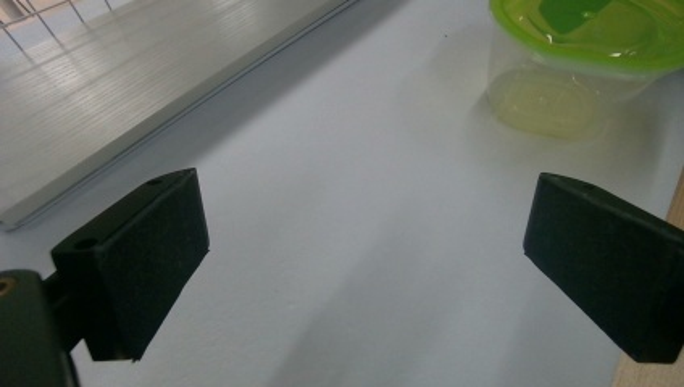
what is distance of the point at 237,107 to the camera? The camera depth at the point at 237,107 is 24.2cm.
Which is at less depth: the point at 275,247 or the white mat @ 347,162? In the depth comparison of the point at 275,247 and the white mat @ 347,162, the closer one is the point at 275,247.
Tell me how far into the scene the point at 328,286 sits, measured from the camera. From the lens, the point at 328,286 is about 16.5cm away.
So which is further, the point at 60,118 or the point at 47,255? In terms of distance to the camera, between the point at 60,118 and the point at 47,255 the larger belongs to the point at 60,118.
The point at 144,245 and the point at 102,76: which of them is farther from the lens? Of the point at 144,245 and the point at 102,76, the camera is farther from the point at 102,76.
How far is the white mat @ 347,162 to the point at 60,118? The estimated distance from the point at 60,118 to the white mat @ 347,162 is 18.5cm.
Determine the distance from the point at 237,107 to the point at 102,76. Between the point at 237,107 and the point at 102,76, the distance is 10.0cm.
